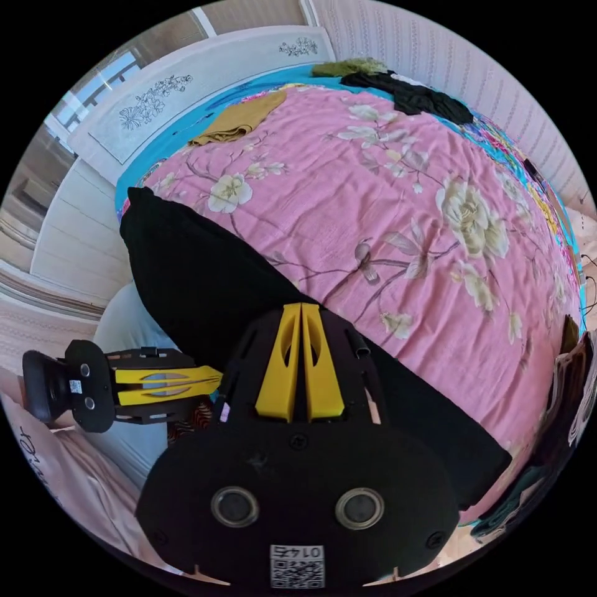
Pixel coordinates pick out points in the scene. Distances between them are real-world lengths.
| distance pixel x=332, y=280 to pixel x=356, y=167 | 8.7 inches. |
| distance pixel x=399, y=321 to pixel x=315, y=290 | 4.2 inches. |
| distance pixel x=305, y=180 to pixel x=280, y=241 | 4.8 inches. |
| closer to viewer pixel x=332, y=280 vs pixel x=305, y=180 | Pixel x=332, y=280. |
